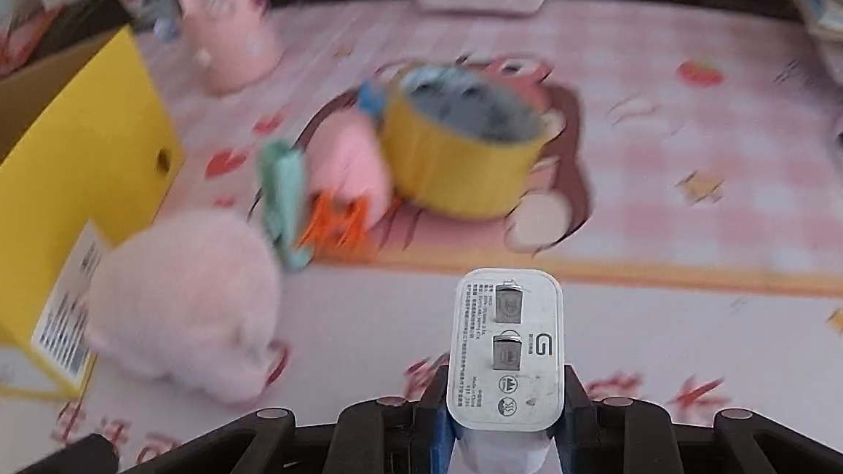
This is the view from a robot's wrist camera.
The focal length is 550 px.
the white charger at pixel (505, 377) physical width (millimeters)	25
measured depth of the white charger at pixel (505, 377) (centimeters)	11.3
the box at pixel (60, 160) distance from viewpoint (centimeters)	21.9
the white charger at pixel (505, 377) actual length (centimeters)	4.8
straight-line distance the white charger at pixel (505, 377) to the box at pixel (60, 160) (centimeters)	27.1
